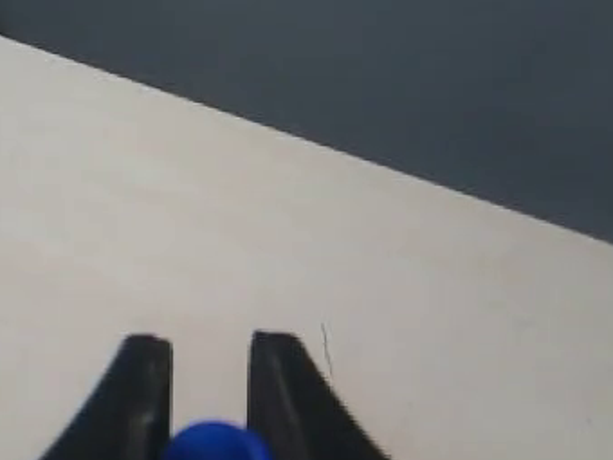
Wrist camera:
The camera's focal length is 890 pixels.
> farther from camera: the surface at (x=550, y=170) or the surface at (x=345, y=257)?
surface at (x=550, y=170)
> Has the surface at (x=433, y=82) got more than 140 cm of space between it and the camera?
No.
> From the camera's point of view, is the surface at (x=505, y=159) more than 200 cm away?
No.
